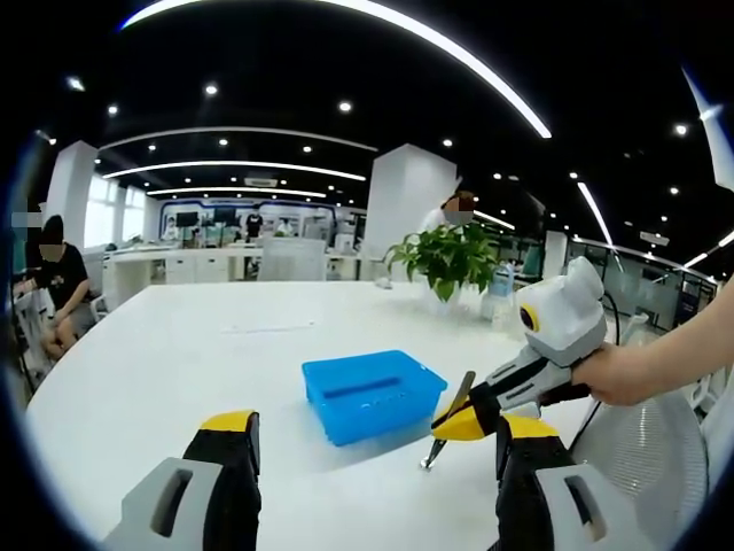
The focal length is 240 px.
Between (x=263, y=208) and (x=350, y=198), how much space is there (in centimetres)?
189.1

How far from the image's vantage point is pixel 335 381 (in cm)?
33.7

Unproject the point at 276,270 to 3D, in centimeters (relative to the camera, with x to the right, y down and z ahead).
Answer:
(-70.7, -20.0, 153.8)

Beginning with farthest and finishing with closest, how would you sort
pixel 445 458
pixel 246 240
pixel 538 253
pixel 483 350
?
pixel 246 240 → pixel 538 253 → pixel 483 350 → pixel 445 458

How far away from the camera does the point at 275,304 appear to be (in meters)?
0.73

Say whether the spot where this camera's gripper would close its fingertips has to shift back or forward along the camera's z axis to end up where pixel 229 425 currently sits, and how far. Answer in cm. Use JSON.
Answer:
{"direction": "back", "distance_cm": 3.7}

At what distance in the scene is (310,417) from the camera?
28.1cm

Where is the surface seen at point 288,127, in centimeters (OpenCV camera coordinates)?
(-136.8, -254.3, 273.5)

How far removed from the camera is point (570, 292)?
0.461 feet

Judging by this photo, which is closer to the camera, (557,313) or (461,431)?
(557,313)

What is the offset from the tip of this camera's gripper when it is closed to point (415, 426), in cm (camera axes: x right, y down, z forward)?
(4.3, 11.0, 17.3)

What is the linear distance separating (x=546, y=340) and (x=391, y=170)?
3.74 metres

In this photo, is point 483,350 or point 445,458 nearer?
point 445,458

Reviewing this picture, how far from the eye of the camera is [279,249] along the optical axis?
1530 millimetres

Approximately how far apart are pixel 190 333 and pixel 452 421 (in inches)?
21.96

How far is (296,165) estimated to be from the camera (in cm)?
405.8

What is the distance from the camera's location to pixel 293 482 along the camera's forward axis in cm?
17.6

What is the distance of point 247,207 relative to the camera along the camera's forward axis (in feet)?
14.17

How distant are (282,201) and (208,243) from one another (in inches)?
72.23

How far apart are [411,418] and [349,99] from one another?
3.15m

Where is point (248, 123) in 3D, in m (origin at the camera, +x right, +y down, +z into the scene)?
(-1.895, -2.522, 2.388)

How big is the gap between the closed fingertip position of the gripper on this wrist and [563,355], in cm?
14.0

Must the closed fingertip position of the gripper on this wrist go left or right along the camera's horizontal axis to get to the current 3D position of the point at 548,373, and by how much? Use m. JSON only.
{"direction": "right", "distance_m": 0.134}

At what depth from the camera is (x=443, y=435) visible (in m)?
0.19

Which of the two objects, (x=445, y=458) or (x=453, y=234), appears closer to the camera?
(x=445, y=458)

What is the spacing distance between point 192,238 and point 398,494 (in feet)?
17.78

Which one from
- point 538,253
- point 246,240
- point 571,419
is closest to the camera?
point 571,419
